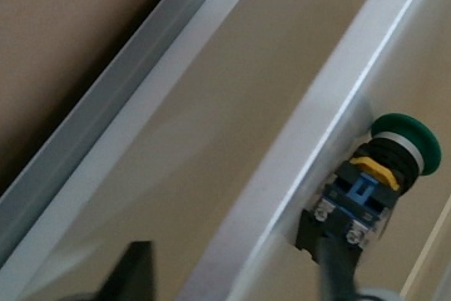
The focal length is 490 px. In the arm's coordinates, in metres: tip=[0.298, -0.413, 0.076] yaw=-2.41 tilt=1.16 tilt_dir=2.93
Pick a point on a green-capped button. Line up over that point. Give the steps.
Green-capped button: at (392, 159)
Where the gripper would land: (131, 184)
Gap right in the picture: about 0.079 m
Gap up in the picture: about -0.024 m (measured in the arm's xy plane; from this camera angle, the point appears above the landing spot)
Picture right, in the arm's axes = (cos(yaw), sin(yaw)) = (cos(-2.41), sin(-2.41)) = (-0.744, -0.668)
Picture up, in the arm's axes = (-sin(yaw), cos(yaw)) = (0.668, -0.744)
Move = gap right * picture right + gap up * picture up = 0.079 * (-0.744, -0.668) + (-0.024) * (0.668, -0.744) = (-0.075, -0.035) m
New position = tip + move = (0.298, -0.413) + (-0.075, -0.035) = (0.223, -0.448) m
Length of the move = sqrt((-0.075)^2 + (-0.035)^2) = 0.083 m
Lined up to begin with (within 0.02 m)? 0.083 >= 0.02, so no
